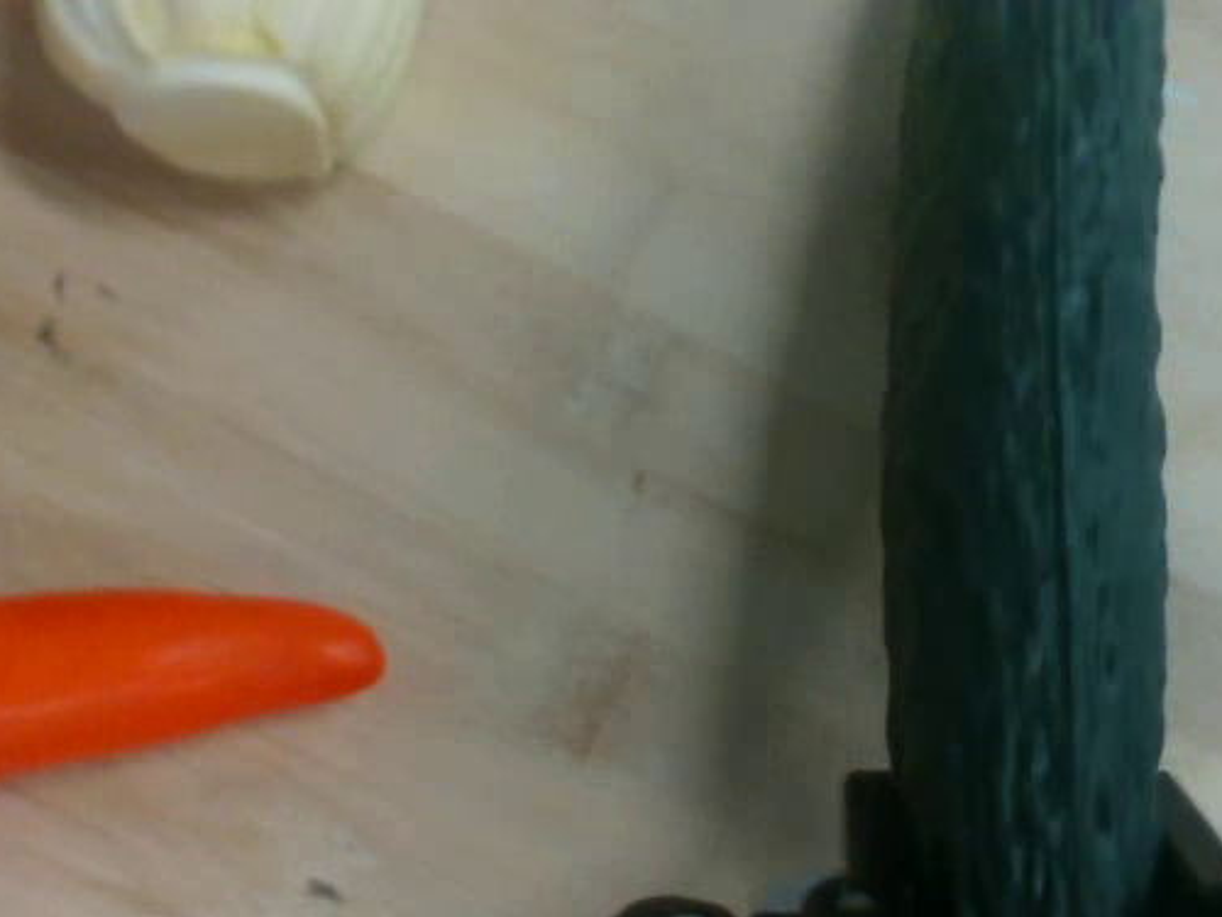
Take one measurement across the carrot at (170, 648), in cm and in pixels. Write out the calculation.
Actual span ≈ 2.1 cm
Endpoints: (158, 593), (189, 736)
Span in pixels = √((189 - 158)² + (736 - 593)²) = 146 px
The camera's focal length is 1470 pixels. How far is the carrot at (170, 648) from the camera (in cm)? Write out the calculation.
Distance from the camera = focal length · actual span / span in pixels = 1470 · 2.1 / 146 = 21.1 cm
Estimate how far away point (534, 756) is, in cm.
22.7
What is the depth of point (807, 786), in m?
0.231
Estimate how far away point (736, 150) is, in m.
0.248
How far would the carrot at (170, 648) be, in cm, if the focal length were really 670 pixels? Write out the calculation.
Distance from the camera = focal length · actual span / span in pixels = 670 · 2.1 / 146 = 9.6 cm
